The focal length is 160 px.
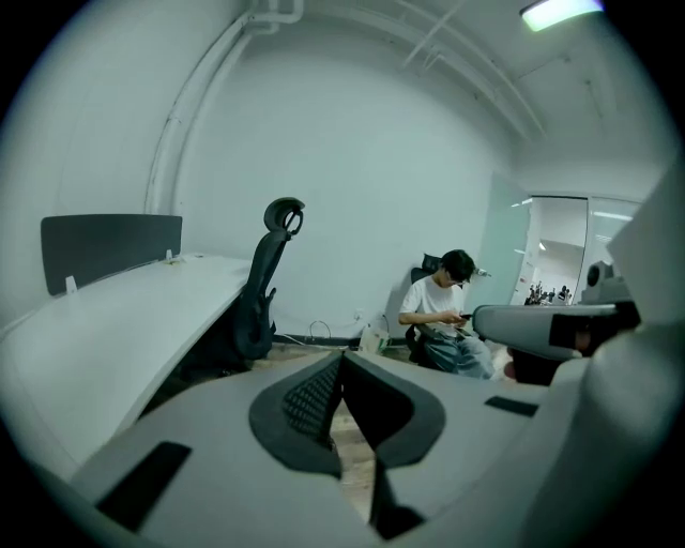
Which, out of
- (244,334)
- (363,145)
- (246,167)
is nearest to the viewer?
(244,334)

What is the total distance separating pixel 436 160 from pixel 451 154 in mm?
249

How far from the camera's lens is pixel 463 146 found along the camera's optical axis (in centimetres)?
125.6

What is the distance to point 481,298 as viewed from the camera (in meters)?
1.78

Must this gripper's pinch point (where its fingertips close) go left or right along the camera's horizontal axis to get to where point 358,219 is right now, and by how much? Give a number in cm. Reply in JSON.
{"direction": "right", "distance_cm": 11.8}

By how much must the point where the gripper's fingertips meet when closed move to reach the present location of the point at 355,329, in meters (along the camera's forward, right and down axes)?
(1.413, 0.125, 0.492)

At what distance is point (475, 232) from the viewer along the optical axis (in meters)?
1.56

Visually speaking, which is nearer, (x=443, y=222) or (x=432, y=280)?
(x=432, y=280)

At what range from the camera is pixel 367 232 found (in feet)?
4.27

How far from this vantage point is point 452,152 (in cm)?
125.8

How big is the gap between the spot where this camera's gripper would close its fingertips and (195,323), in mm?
453

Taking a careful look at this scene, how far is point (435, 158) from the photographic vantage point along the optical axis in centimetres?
124.7

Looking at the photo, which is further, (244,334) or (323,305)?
(323,305)

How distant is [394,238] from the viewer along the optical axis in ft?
4.50

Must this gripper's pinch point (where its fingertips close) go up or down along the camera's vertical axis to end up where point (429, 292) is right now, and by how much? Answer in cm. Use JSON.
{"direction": "down", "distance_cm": 8.6}

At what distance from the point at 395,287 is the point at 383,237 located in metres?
0.50

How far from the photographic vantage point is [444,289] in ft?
3.48

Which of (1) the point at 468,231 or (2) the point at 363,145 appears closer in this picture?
(2) the point at 363,145

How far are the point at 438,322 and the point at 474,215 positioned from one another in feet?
4.77

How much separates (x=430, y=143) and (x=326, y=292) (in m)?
1.73

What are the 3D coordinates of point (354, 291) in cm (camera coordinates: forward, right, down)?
(141.3, 11.1, 16.4)

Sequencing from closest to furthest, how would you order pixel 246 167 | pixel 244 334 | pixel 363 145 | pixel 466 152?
1. pixel 244 334
2. pixel 246 167
3. pixel 363 145
4. pixel 466 152

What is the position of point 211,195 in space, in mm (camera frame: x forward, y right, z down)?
(898, -925, -552)

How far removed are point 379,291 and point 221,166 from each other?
163.3cm

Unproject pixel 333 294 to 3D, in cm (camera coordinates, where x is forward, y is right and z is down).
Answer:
(137.0, -7.5, 18.6)

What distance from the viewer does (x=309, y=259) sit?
1238mm

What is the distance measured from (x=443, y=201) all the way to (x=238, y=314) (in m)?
1.86
